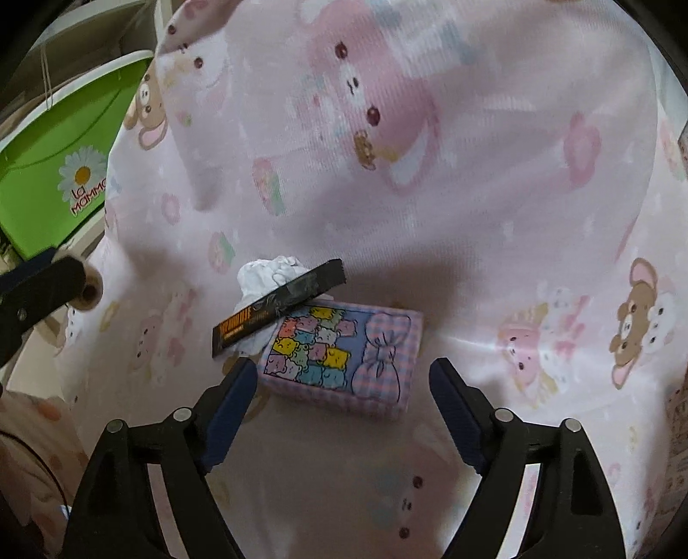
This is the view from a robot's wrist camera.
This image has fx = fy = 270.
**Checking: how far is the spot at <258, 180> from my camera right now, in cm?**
It's about 13.4 centimetres away.

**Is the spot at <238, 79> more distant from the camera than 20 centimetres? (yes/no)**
No.

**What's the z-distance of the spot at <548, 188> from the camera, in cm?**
7.1 centimetres, roughly.

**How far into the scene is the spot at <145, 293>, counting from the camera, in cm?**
Its depth is about 19.5 centimetres.

